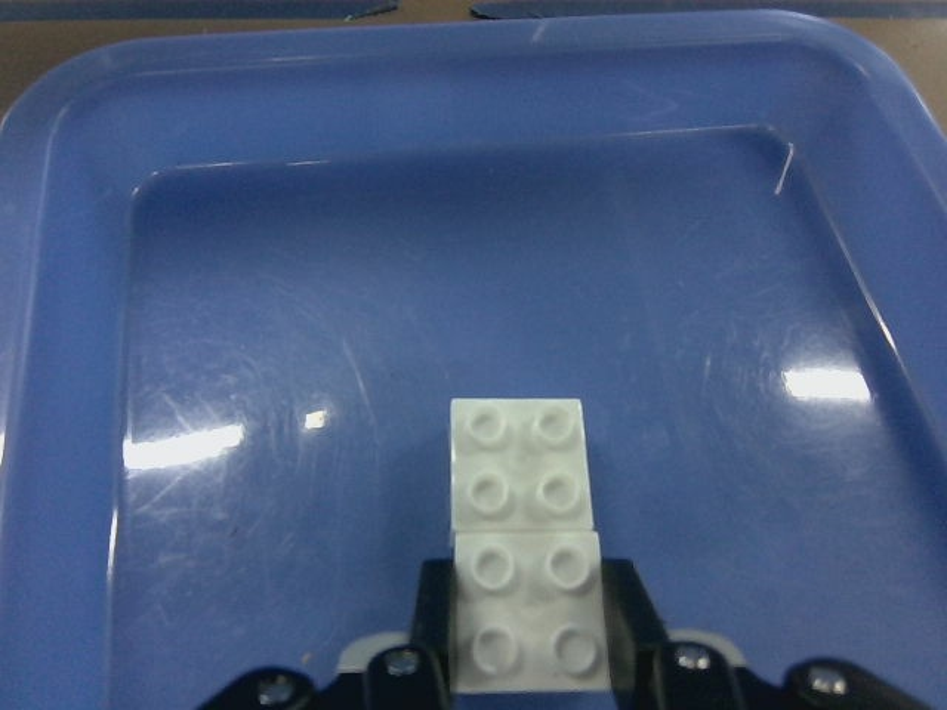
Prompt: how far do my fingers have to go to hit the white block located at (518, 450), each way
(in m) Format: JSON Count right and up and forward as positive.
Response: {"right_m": -0.002, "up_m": 0.035, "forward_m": 0.005}

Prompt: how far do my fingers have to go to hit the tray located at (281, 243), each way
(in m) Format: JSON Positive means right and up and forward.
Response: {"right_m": -0.070, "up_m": 0.085, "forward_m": 0.055}

